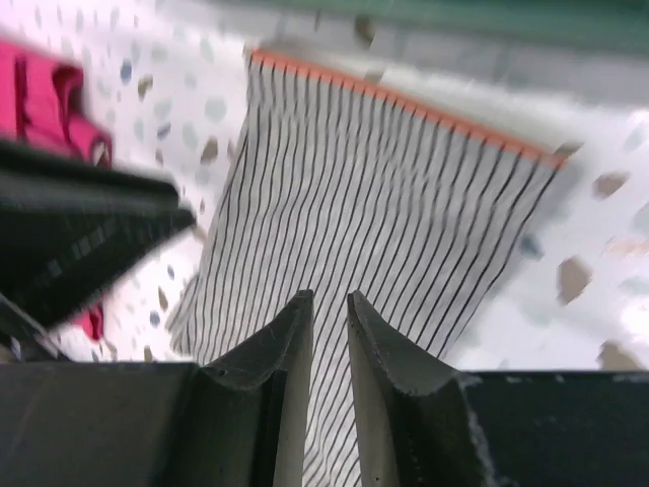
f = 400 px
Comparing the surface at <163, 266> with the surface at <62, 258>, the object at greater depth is the surface at <163, 266>.
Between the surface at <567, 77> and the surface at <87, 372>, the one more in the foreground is the surface at <87, 372>.
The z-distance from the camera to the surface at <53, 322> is 16.5 centimetres.
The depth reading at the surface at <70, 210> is 15.8 centimetres.
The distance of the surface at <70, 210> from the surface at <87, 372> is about 15.2 centimetres.
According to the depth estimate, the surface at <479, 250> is 18.7 centimetres from the camera.
